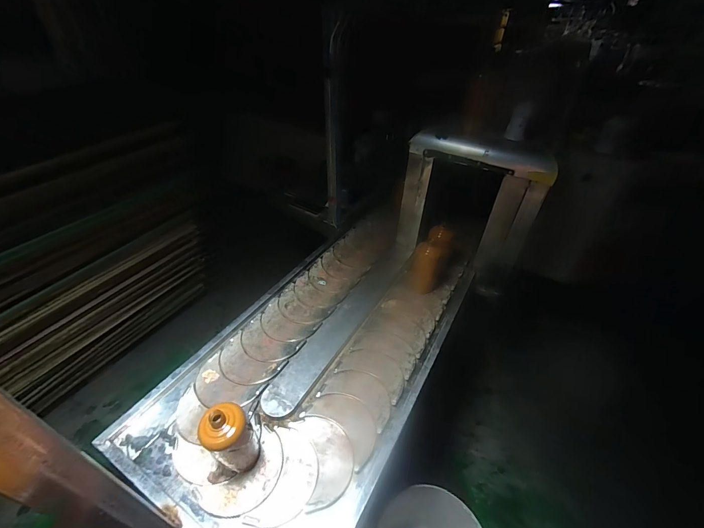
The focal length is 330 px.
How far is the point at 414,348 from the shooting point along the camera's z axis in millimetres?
922

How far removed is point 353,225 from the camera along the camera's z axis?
139.8 centimetres

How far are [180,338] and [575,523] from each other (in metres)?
1.933

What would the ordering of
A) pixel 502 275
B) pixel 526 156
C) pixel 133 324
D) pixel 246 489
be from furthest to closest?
pixel 133 324 > pixel 502 275 > pixel 526 156 > pixel 246 489

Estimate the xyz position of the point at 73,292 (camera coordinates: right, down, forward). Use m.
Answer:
(-1.109, 0.113, 1.343)

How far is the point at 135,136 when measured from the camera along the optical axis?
1435 millimetres

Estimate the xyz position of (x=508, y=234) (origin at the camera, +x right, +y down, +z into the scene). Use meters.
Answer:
(0.500, -0.096, 1.052)

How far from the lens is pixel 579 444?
53.68 inches

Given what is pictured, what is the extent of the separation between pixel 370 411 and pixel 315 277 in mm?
499

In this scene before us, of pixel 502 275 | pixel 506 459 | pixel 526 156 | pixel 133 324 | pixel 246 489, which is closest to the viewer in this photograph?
pixel 246 489

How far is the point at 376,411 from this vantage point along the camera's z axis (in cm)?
78.7

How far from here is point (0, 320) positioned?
1163mm

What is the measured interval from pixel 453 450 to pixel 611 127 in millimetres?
1336

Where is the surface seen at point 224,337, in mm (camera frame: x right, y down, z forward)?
(-354, 204, 933)

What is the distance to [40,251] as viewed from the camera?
1.224 meters

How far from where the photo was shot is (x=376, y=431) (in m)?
0.755

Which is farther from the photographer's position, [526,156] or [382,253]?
[382,253]

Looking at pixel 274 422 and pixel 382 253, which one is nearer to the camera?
pixel 274 422

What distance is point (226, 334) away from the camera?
0.940m

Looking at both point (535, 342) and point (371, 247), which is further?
point (535, 342)

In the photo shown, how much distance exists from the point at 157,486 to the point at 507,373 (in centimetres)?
135.4

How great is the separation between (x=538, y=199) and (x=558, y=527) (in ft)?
4.015

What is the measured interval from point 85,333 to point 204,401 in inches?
39.13
